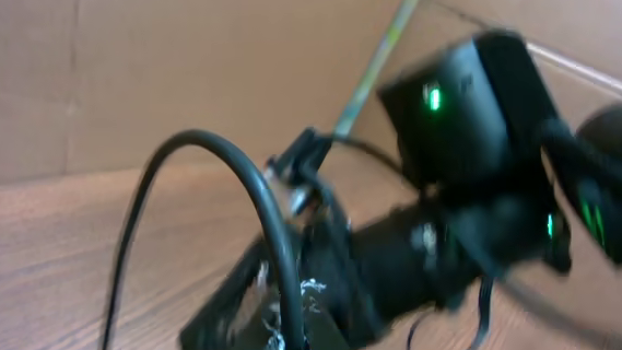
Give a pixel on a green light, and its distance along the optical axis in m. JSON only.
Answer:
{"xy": [435, 98], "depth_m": 0.164}

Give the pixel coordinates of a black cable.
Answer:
(233, 159)

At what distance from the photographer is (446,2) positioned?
2.835 feet

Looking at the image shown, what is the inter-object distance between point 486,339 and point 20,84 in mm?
801

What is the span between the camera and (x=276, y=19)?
645 millimetres

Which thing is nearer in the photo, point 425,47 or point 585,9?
point 585,9

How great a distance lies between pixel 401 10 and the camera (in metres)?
0.899

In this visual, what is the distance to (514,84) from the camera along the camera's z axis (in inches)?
6.39

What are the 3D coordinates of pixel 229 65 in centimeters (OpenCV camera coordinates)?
(-14.7, -19.7, 63.1)

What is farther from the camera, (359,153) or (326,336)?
(359,153)

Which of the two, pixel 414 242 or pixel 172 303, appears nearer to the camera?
pixel 414 242

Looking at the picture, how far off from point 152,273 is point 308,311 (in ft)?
1.458

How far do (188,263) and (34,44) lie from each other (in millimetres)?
335

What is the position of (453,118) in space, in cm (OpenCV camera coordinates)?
(6.5, -2.6, 16.5)

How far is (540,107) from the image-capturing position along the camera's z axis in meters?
0.163

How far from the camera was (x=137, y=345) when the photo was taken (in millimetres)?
374

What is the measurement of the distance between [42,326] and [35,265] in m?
0.084

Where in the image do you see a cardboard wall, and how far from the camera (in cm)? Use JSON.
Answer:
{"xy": [165, 68], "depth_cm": 55.1}

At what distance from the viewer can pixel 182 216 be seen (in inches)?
22.25

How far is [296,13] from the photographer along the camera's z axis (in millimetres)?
669
